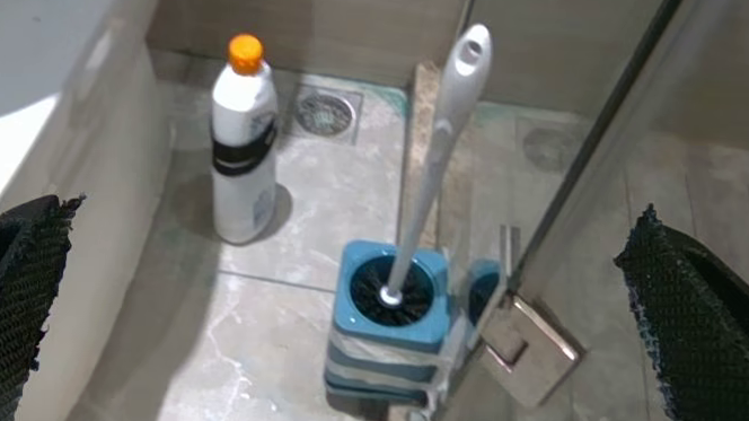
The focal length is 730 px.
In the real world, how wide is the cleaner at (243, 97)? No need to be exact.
69 millimetres.
